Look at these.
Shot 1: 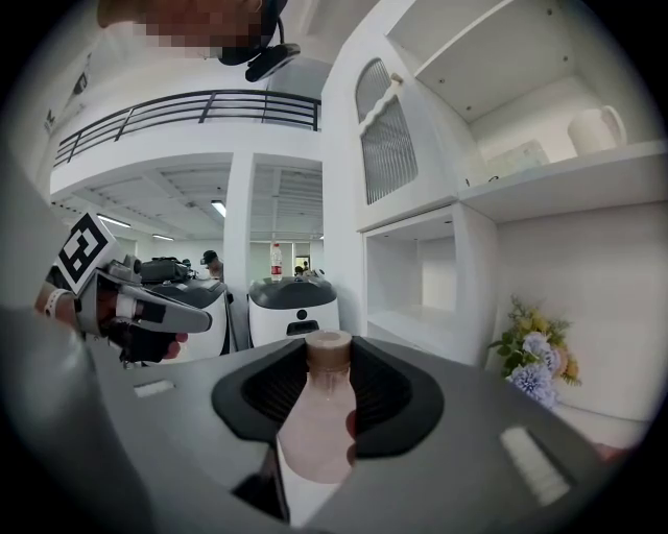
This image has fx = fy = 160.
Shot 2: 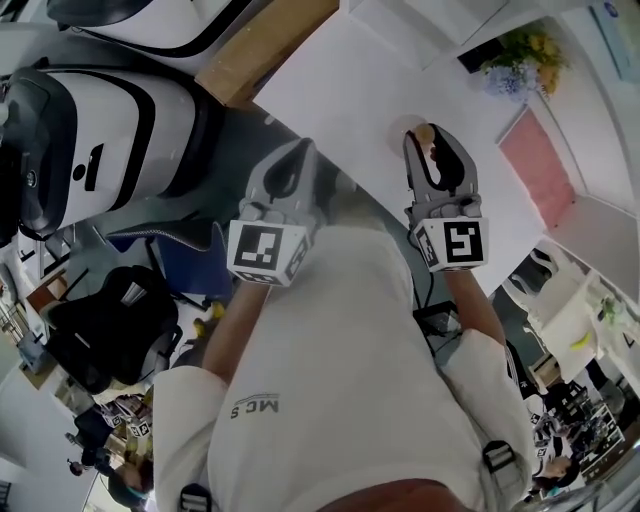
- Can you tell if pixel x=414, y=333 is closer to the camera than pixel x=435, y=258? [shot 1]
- Yes.
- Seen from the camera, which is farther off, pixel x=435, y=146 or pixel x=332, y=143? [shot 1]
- Pixel x=332, y=143.
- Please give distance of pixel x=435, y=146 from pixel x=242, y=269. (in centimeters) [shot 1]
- 147 cm.
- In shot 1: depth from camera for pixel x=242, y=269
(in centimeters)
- 127 cm.
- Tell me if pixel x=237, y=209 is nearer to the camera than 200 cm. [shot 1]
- Yes.
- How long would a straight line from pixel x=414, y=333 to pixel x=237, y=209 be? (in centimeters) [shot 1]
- 155 cm.
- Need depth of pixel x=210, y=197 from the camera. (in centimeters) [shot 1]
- 225 cm.
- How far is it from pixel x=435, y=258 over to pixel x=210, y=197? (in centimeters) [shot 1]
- 330 cm.
